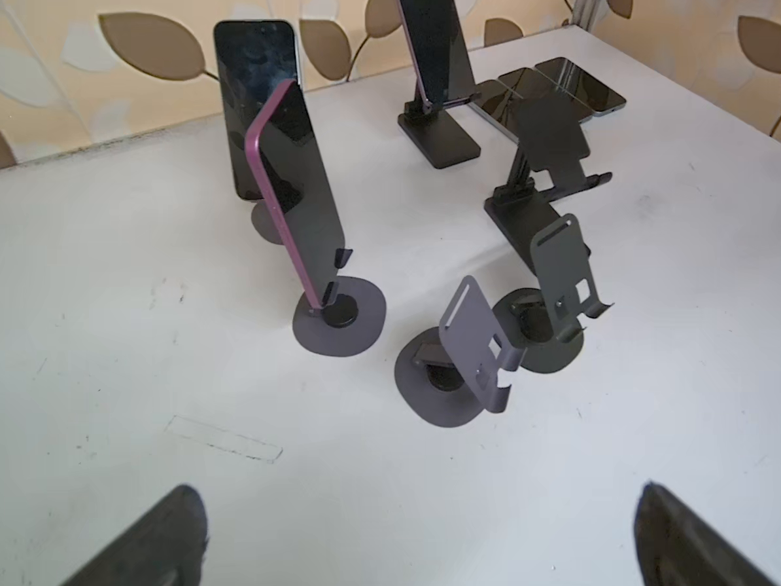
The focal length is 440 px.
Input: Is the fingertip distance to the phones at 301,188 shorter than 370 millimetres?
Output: yes
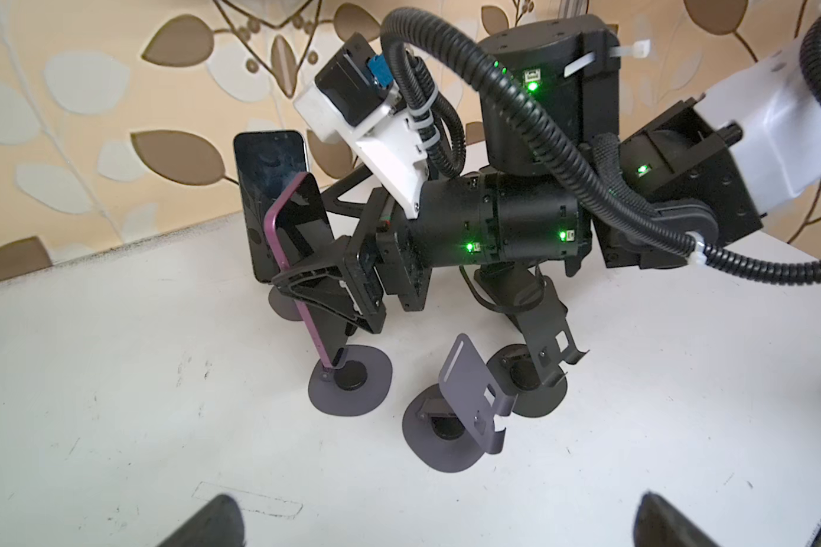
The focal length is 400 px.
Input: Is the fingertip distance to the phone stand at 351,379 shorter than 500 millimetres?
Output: yes
